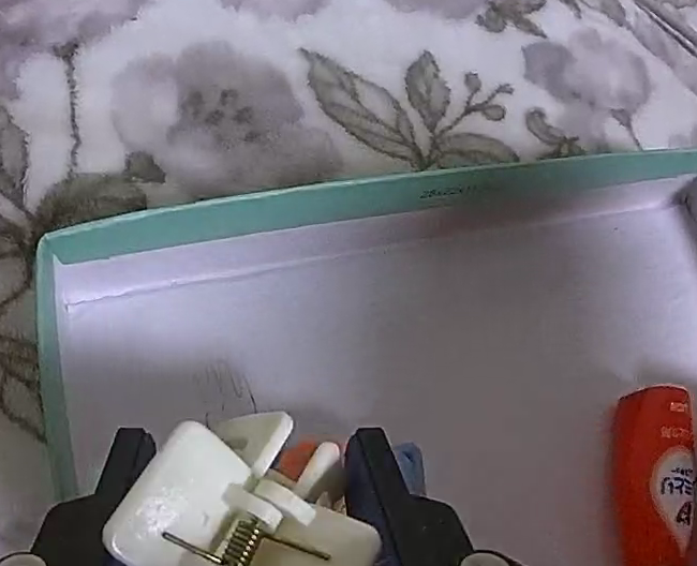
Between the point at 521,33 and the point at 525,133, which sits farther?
the point at 521,33

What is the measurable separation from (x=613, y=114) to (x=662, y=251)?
0.206ft

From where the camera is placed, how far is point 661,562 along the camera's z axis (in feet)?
0.49

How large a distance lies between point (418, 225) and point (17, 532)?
136mm

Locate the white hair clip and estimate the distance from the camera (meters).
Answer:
(242, 535), 0.086 meters

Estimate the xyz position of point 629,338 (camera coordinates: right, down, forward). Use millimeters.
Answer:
(92, 18, 200)

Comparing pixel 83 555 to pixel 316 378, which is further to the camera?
pixel 316 378

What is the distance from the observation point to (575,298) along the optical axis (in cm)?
20.1

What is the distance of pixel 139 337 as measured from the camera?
0.16 meters

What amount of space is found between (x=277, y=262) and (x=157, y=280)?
0.108 ft

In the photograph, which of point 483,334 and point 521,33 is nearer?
point 483,334

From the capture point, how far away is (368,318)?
18.0 cm

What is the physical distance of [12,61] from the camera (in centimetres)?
19.1

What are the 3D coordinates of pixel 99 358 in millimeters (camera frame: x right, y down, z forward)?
(-63, 19, 158)

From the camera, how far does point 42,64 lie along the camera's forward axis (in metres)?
0.19

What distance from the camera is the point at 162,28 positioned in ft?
0.69

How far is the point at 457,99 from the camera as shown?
0.23 m

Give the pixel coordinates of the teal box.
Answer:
(76, 358)
